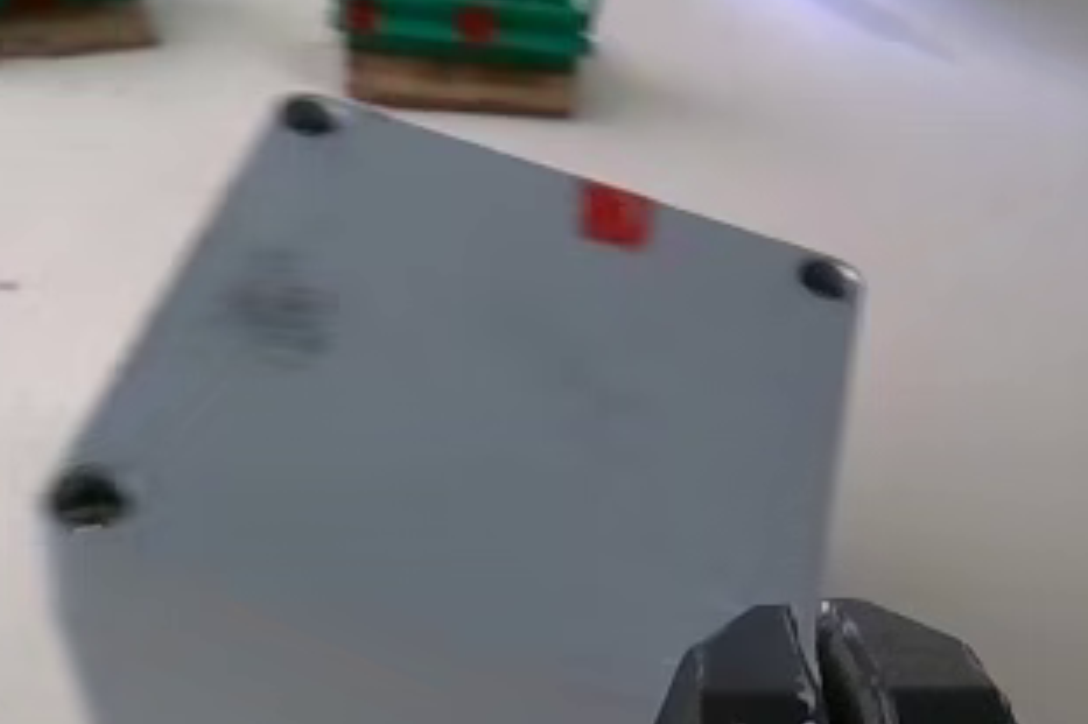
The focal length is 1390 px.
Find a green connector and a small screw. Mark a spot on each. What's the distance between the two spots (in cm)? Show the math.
Green connector: at (390, 12), depth: about 25.3 cm
Small screw: at (89, 501), depth: about 13.7 cm
Offset in the image plane: about 9.3 cm
Depth offset = 25.3 - 13.7 = 11.6 cm
Distance = sqrt(offset in the image plane^2 + depth offset^2) = sqrt(9.3^2 + 11.6^2) = 14.9 cm
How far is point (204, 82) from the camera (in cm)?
25.3
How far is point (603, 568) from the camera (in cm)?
14.4
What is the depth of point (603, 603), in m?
0.142
